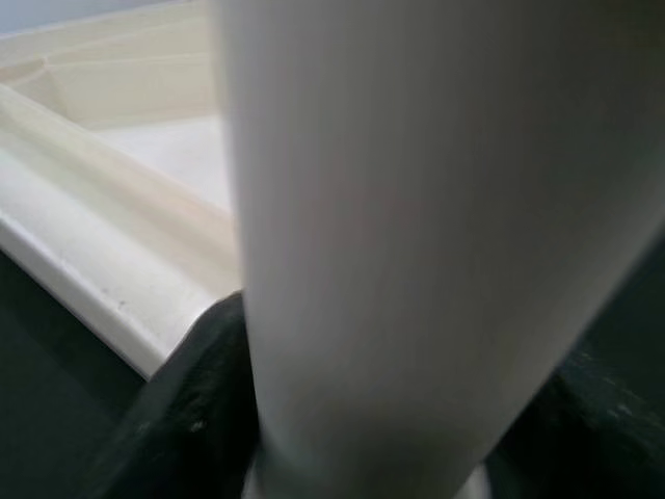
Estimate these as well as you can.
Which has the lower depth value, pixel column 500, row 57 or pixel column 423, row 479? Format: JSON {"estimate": "pixel column 500, row 57"}
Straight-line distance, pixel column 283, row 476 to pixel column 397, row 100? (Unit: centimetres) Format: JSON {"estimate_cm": 5.8}
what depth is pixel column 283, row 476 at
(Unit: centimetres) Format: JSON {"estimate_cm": 6.6}
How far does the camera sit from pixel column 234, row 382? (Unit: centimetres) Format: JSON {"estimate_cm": 6.3}
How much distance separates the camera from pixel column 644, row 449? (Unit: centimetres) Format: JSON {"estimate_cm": 5.6}
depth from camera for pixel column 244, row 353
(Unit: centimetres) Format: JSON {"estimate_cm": 6.5}
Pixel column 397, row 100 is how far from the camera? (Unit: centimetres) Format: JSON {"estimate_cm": 4.6}
